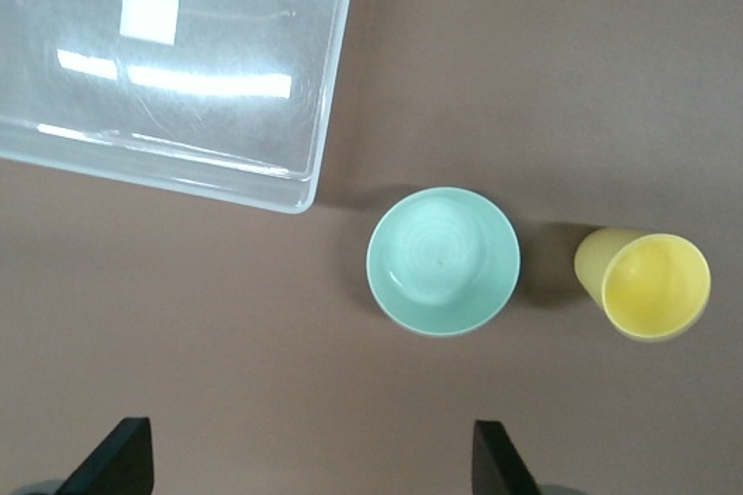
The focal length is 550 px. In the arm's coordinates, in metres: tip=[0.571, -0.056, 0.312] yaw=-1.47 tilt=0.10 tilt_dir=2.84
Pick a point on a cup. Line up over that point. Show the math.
Cup: pixel (646, 279)
Going straight down, the gripper lands at: (348, 253)
Gap right in the image: about 0.245 m
Gap up in the image: about -0.020 m
Image right, in the arm's axes = (cos(yaw), sin(yaw)) = (cos(-1.47), sin(-1.47)) = (0.101, -0.995)
Image up, in the arm's axes = (-sin(yaw), cos(yaw)) = (0.995, 0.101)
Move = gap right * image right + gap up * image up = 0.245 * (0.101, -0.995) + (-0.020) * (0.995, 0.101) = (0.005, -0.246) m
New position = tip + move = (0.571, -0.056) + (0.005, -0.246) = (0.576, -0.302) m
Distance to move = sqrt(0.005^2 + (-0.246)^2) = 0.246 m
Lined up already (within 0.02 m)? 0.246 >= 0.02, so no
